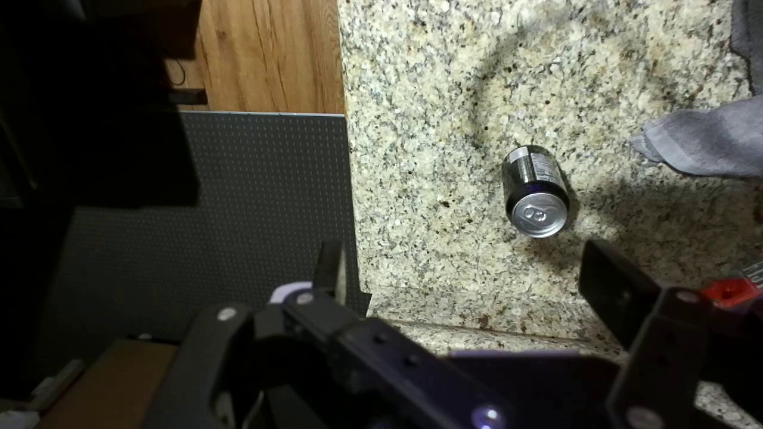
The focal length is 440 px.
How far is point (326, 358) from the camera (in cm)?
9.9
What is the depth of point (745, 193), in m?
0.523
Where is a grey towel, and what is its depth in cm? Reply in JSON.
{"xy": [715, 142], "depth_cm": 44.3}
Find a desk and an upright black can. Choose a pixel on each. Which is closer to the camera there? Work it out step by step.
Desk: at (429, 149), depth ~ 56.5 cm
Upright black can: at (536, 192), depth ~ 44.4 cm
Depths: 44.4 < 56.5
Closer: upright black can
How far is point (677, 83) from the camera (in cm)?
47.5
